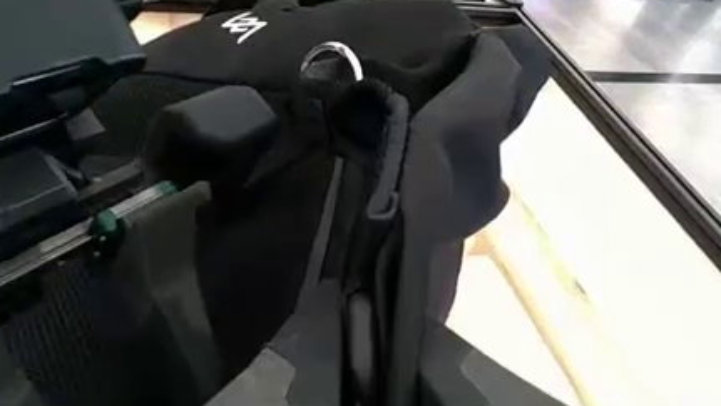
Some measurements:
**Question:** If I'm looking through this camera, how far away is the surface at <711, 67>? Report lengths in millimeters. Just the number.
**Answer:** 2818

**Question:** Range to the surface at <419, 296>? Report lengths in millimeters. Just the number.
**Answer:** 84

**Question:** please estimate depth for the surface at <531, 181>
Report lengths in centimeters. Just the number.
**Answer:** 48.2

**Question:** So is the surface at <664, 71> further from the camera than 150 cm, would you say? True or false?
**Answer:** true

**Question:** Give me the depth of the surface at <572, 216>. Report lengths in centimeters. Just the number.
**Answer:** 46.6

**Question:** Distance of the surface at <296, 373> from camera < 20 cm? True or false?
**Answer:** true

